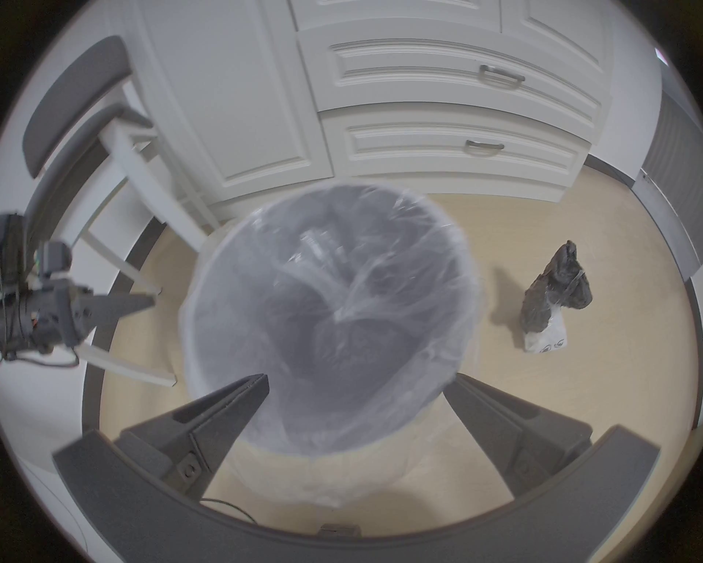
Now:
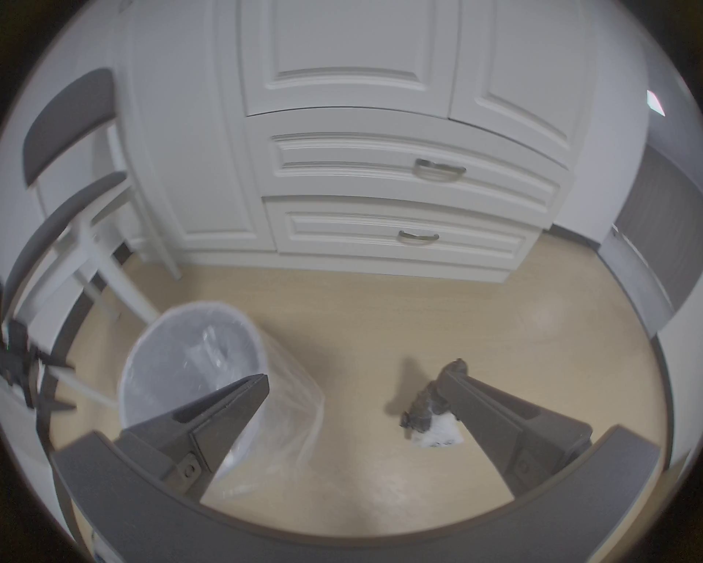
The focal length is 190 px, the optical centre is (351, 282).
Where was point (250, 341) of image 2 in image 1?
[394, 203]
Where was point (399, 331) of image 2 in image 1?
[481, 243]
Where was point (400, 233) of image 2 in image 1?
[467, 143]
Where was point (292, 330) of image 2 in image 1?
hidden
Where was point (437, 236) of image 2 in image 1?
[502, 146]
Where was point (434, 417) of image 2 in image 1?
[553, 308]
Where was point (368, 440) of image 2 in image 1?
[480, 353]
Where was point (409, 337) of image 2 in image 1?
[493, 248]
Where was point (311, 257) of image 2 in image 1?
[371, 180]
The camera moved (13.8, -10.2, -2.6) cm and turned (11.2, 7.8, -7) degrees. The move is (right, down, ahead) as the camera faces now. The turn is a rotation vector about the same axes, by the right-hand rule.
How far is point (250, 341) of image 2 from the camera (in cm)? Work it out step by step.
Same point in image 1: (394, 203)
Lens distortion: too large to triangulate
Depth ≈ 19.9 cm
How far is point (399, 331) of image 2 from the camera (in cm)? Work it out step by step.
Same point in image 1: (481, 243)
Lens distortion: too large to triangulate
Depth ≈ 47.7 cm
